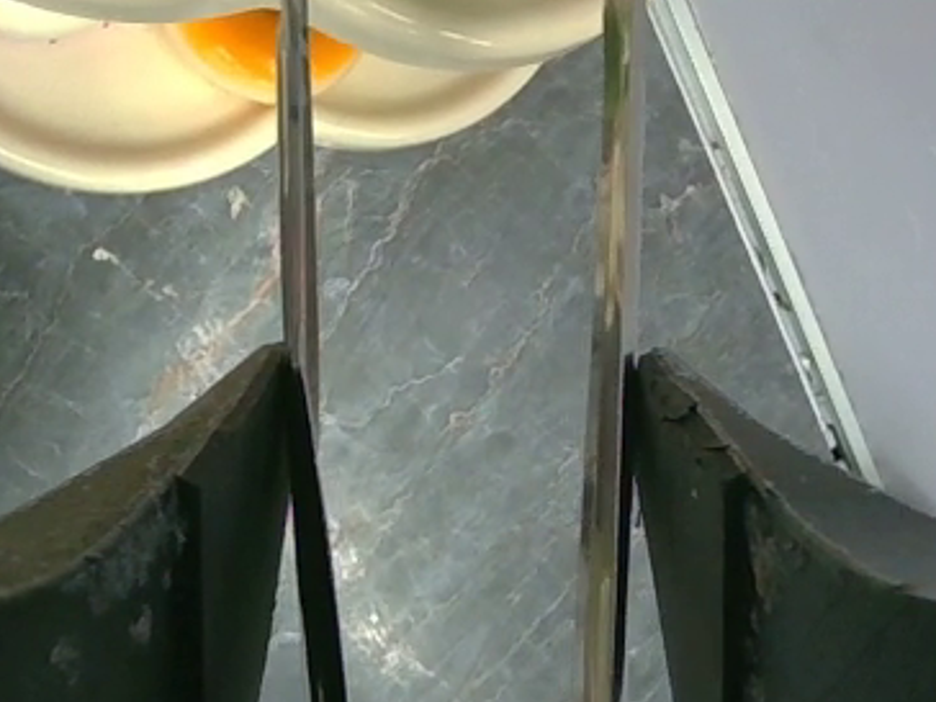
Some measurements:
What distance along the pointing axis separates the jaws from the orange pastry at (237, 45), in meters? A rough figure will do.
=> 0.17 meters.
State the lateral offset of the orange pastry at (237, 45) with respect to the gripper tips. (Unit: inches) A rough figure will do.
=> 3 inches to the left.
